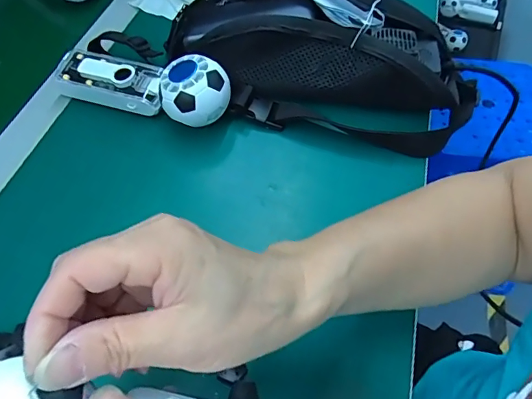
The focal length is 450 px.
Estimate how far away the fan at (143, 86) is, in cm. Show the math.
Opposite edges: (62, 59), (230, 99)
Physical size ≈ 16.2 cm
Size in pixels = √((230 - 62)² + (99 - 59)²) = 173 px
Depth = focal length · physical size / size in pixels = 450 · 16.2 / 173 = 42.1 cm
